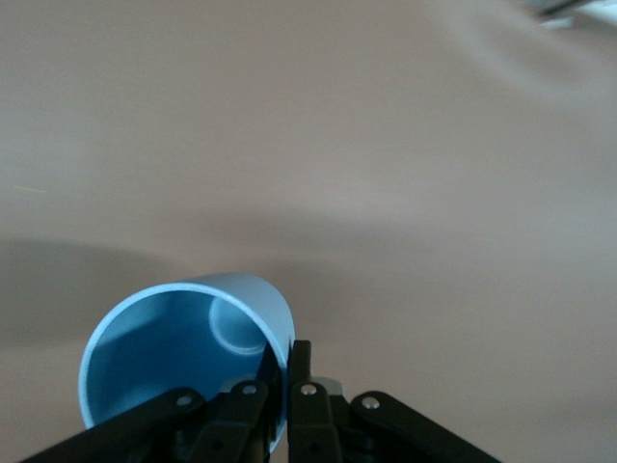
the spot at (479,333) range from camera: 45 cm
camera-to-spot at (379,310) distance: 39 cm
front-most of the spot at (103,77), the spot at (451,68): the spot at (103,77)
